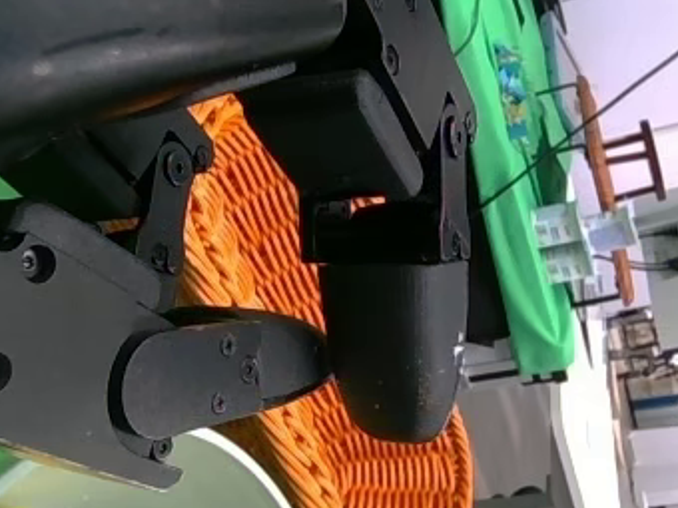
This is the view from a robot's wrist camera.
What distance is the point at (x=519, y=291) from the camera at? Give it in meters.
0.953 meters.
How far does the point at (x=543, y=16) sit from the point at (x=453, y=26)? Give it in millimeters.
822 millimeters.
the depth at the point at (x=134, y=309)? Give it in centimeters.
10.1 centimeters.
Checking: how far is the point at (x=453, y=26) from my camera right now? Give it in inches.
33.1 inches.
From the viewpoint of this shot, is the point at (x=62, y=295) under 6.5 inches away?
Yes.
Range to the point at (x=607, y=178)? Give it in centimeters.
104.9 centimeters.
